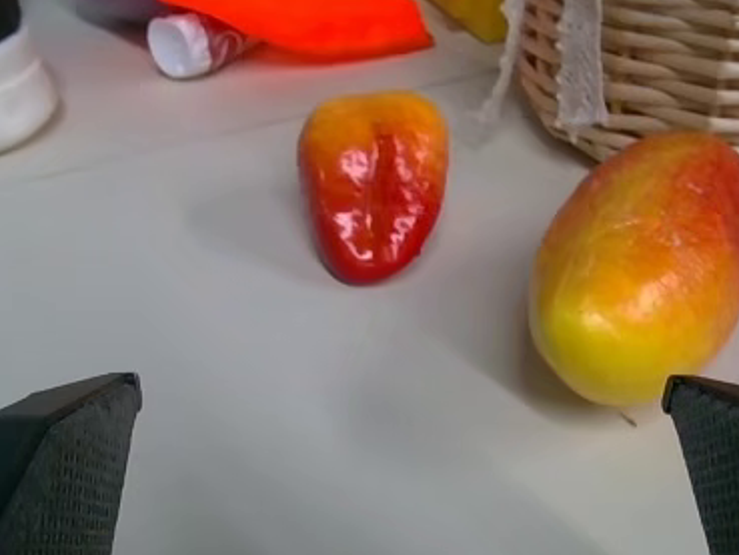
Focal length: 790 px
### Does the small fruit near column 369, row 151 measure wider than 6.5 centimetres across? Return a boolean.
false

